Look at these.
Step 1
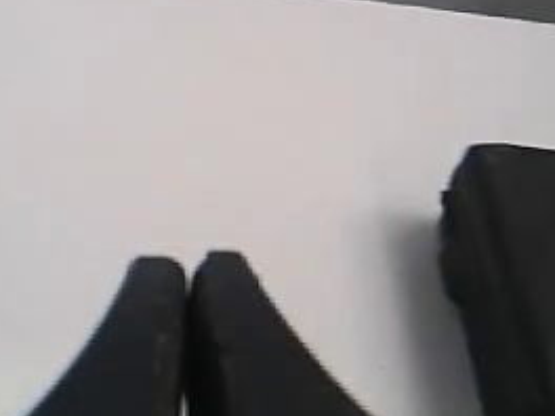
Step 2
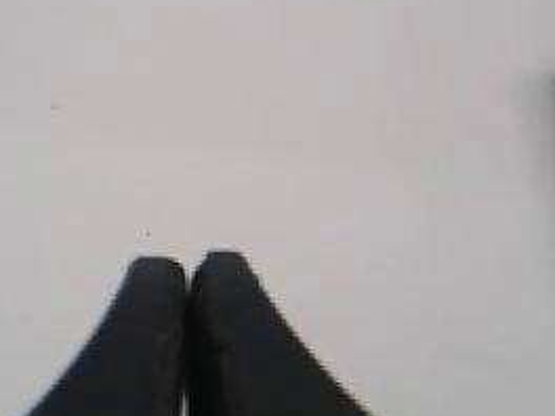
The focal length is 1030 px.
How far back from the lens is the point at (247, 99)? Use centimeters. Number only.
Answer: 47.0
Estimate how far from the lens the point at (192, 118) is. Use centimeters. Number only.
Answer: 45.3
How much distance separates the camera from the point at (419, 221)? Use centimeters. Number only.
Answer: 42.2
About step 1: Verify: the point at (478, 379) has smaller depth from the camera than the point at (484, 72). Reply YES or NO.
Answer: YES
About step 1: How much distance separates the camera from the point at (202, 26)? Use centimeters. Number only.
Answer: 60.4
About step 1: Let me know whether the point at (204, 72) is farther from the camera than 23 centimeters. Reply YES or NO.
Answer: YES
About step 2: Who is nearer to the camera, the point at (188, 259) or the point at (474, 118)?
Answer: point at (188, 259)
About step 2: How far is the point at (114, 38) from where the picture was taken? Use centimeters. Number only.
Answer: 49.4
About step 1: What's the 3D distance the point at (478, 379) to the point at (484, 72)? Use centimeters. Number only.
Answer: 23.2
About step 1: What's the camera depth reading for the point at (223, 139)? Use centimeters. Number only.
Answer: 53.7
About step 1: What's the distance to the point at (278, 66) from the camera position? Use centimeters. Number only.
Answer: 59.0
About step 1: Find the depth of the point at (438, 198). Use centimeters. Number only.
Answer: 53.8
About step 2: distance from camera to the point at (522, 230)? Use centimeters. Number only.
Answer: 42.9
